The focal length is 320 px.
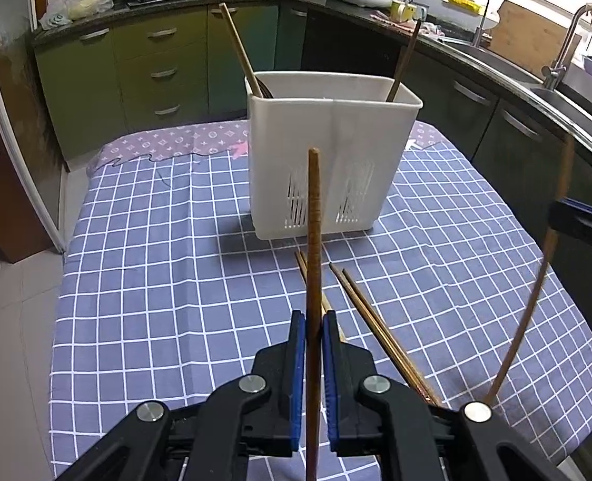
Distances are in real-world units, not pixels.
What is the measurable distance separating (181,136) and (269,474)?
45.7cm

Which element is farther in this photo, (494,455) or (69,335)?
(69,335)

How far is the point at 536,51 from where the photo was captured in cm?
86.1

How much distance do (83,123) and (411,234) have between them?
170.5cm

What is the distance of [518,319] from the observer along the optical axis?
29.4 centimetres

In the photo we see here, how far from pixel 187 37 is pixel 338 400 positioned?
172.4cm

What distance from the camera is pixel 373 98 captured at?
28.6 centimetres

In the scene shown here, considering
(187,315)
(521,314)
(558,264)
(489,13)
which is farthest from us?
(489,13)

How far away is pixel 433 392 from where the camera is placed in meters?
0.240

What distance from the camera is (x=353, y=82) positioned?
276 mm

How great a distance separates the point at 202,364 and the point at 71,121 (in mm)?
1676

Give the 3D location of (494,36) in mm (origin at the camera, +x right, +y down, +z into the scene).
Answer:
(831, -875, 978)

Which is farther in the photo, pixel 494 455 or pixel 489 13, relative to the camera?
pixel 489 13

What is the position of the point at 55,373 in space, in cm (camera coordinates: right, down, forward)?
(-21.9, 11.8, 21.4)

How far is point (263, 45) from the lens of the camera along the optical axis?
5.128ft

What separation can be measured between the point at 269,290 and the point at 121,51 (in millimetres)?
1538

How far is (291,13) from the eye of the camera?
4.457 ft

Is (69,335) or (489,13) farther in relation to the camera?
(489,13)

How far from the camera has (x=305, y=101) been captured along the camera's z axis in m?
0.220

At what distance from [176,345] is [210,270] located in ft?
0.274

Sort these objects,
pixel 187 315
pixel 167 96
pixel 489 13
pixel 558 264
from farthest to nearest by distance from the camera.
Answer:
pixel 167 96, pixel 489 13, pixel 558 264, pixel 187 315

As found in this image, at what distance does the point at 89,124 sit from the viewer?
4.507 ft

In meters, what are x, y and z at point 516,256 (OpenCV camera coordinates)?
(0.293, 0.022, 0.358)
